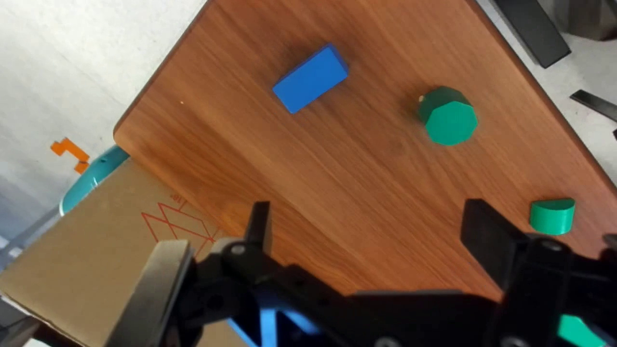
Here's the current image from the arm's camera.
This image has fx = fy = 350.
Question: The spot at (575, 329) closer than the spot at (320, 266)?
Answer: yes

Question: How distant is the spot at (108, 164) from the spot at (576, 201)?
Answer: 486 mm

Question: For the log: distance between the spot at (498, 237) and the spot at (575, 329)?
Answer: 304 mm

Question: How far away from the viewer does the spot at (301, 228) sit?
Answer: 410 mm

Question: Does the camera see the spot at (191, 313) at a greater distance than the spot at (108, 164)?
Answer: no

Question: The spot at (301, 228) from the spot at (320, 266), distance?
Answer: 62 mm

